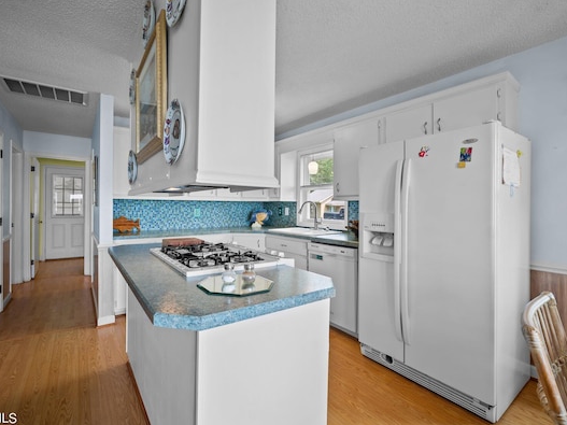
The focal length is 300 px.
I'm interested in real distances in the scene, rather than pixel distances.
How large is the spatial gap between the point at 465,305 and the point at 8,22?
138 inches

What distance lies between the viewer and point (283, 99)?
339 centimetres

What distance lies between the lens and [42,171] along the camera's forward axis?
20.5ft

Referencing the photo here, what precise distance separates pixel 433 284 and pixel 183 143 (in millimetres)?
1851

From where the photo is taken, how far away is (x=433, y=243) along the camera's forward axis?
6.98 ft

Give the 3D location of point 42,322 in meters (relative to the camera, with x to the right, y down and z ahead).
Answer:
(-2.61, 1.19, 3.11)

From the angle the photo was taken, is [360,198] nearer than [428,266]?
No

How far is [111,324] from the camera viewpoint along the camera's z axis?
123 inches

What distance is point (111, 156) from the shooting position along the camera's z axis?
3087 millimetres

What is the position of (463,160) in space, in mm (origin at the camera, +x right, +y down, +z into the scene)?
(1132, -329, 1987)

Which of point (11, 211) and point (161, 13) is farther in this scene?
point (11, 211)

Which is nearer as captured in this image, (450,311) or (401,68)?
(450,311)

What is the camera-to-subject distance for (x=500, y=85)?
2299 mm

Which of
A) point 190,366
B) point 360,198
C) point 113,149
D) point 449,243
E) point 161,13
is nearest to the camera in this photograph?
point 190,366

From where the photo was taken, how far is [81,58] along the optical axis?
7.70 feet

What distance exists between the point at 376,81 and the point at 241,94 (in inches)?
82.7

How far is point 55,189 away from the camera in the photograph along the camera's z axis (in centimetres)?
645

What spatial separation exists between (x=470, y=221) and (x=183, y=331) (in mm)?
1792

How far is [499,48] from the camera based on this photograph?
7.89ft

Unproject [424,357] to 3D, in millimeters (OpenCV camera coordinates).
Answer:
(980, 1018, 2196)

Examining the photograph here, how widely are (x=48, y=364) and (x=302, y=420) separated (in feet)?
7.19

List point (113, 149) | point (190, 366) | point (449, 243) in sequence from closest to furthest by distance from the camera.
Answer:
point (190, 366) < point (449, 243) < point (113, 149)

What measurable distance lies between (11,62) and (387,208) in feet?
11.1
